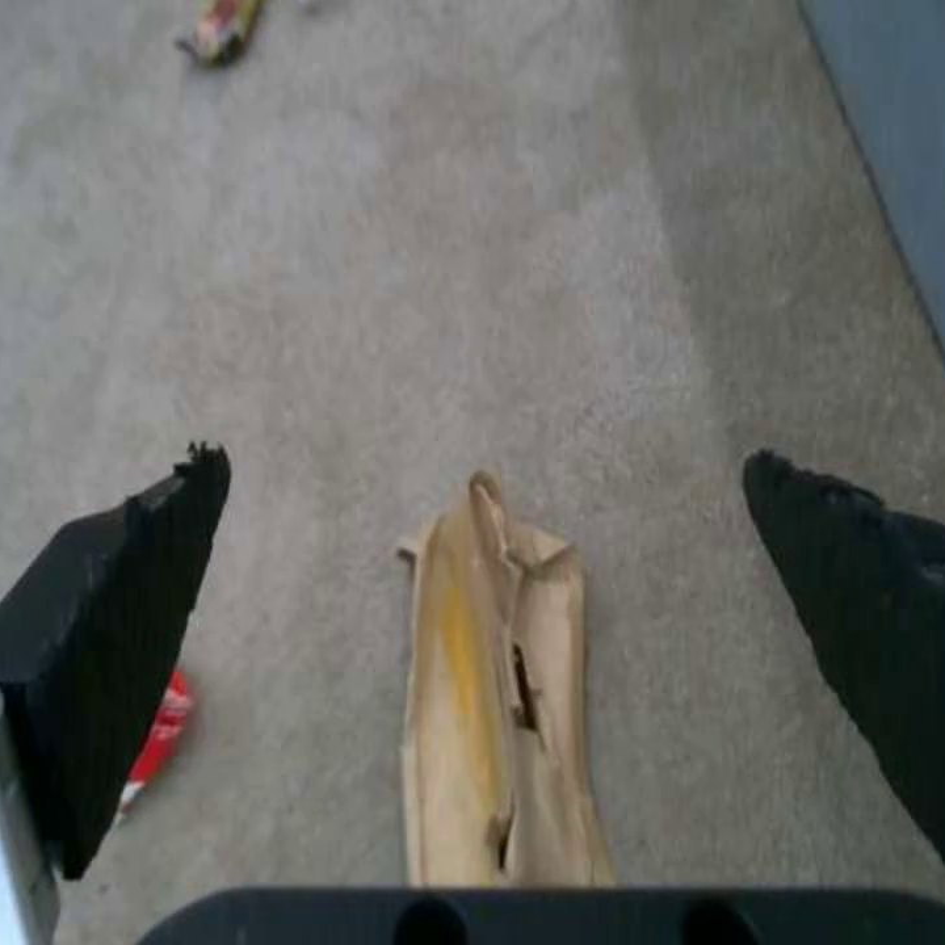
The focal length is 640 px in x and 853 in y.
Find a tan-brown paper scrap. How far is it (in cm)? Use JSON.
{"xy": [498, 694], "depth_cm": 26.1}
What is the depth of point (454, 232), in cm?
46.2
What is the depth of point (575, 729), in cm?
28.5
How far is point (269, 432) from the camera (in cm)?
42.1
